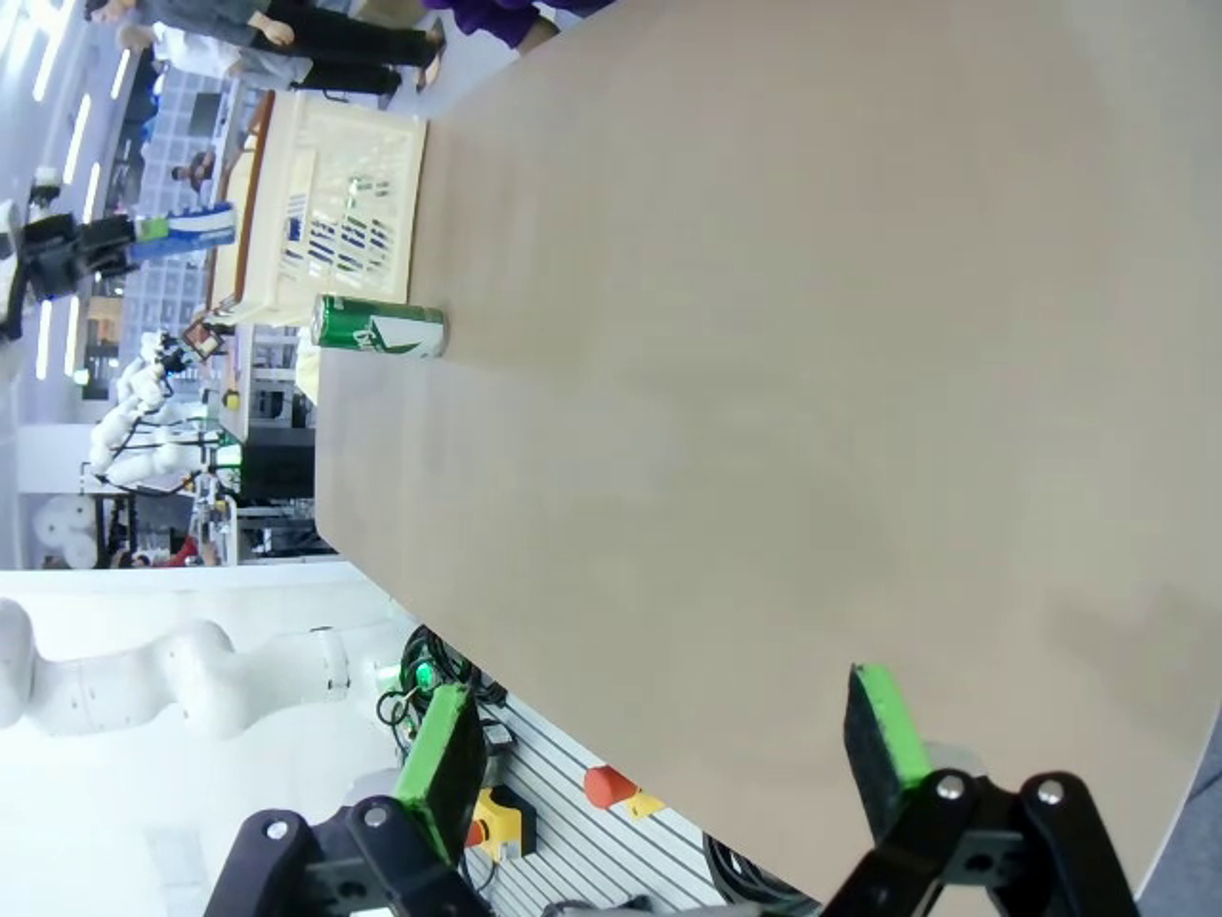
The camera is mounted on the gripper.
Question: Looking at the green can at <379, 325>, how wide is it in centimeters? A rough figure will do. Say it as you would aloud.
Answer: five centimetres

